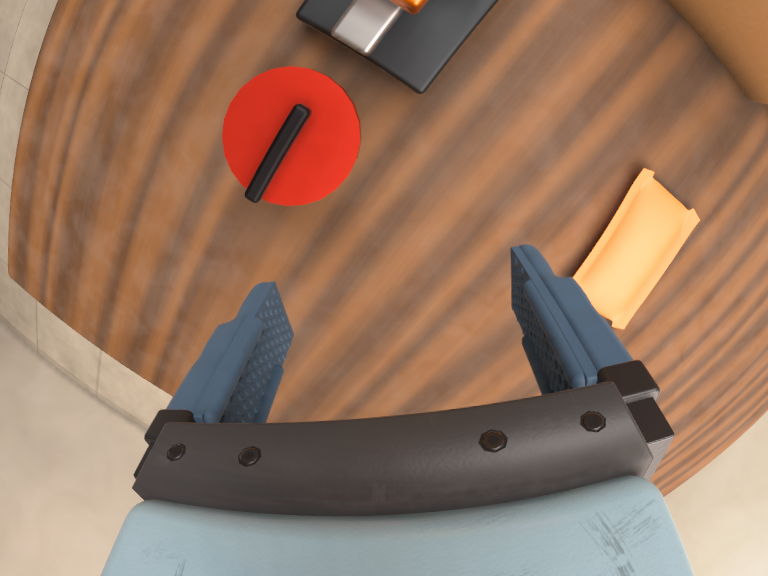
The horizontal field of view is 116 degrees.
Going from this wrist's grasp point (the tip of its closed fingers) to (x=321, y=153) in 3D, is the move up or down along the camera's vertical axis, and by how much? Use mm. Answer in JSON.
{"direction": "up", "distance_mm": 76}

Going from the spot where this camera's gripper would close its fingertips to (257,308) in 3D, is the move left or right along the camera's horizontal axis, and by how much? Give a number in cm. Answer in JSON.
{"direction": "left", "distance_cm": 5.1}

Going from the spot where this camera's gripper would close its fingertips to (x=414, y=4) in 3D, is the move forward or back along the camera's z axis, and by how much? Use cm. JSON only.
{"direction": "back", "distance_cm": 1.9}

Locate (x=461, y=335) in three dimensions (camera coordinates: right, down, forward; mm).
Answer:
(70, 43, 337)

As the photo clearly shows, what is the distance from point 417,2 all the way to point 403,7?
16 millimetres

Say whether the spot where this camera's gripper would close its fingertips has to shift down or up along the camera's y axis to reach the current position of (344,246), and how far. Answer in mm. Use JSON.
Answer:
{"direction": "up", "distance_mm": 35}

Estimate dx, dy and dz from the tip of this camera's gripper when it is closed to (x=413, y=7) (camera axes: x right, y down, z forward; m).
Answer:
(0.009, -0.127, -0.017)

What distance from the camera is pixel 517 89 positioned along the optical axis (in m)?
0.233

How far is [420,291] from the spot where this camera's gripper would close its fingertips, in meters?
0.164

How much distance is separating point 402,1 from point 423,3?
1.1 cm

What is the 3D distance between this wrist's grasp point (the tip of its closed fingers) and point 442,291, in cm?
16.8

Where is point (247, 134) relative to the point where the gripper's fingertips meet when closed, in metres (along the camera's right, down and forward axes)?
(-0.081, -0.088, 0.038)

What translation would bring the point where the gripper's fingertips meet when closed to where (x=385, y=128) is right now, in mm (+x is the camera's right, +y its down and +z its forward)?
(-3, -114, 99)

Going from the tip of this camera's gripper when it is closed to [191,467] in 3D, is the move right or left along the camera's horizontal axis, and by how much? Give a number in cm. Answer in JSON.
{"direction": "left", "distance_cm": 4.1}

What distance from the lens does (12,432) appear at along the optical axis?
3.668ft

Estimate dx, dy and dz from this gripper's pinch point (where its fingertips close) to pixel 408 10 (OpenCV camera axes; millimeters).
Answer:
(7, -133, -7)

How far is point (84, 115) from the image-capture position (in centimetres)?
23.9

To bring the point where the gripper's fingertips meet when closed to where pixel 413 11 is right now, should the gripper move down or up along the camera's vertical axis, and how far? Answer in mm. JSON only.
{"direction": "up", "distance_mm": 131}

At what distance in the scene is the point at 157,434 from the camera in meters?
0.080
